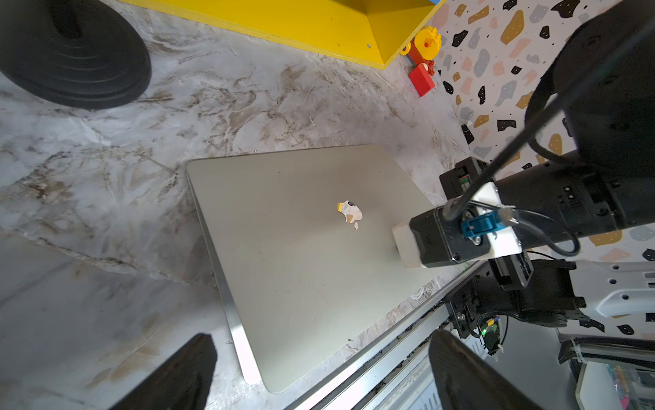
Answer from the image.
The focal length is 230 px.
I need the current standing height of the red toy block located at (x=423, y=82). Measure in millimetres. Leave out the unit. 27
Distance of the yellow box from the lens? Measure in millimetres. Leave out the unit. 476
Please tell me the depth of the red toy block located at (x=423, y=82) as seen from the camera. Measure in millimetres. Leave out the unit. 524
